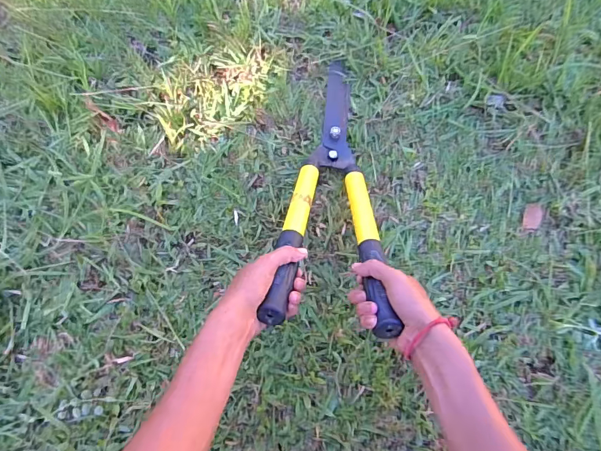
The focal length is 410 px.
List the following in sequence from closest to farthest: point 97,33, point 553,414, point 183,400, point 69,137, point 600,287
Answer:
point 183,400 → point 553,414 → point 600,287 → point 69,137 → point 97,33

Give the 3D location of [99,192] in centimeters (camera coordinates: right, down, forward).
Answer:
(-30.5, -4.9, 62.2)

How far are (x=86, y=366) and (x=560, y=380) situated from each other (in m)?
0.605

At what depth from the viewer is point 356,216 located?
1.823 ft

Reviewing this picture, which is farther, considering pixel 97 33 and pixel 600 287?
pixel 97 33

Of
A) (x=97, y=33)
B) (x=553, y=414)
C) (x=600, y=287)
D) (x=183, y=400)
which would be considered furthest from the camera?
(x=97, y=33)

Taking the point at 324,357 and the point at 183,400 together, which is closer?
the point at 183,400

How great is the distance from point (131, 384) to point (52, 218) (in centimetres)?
27.6

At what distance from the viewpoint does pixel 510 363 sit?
53.0 cm

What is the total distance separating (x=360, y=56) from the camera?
747mm

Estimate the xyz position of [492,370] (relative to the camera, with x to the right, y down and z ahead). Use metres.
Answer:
(0.248, 0.188, 0.526)

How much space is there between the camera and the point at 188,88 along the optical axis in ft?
2.339

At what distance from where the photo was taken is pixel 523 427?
0.497m

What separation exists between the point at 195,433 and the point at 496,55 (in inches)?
30.21

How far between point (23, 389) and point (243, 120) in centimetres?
49.1

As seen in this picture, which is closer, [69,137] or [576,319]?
[576,319]

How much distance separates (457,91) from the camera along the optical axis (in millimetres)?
723

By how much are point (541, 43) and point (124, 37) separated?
30.18 inches

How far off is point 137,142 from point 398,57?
0.480 meters

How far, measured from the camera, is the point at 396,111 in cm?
71.0

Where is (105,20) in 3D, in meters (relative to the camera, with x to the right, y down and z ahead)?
(-0.364, -0.382, 0.773)

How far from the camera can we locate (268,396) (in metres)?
0.506

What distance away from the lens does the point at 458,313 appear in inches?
22.15
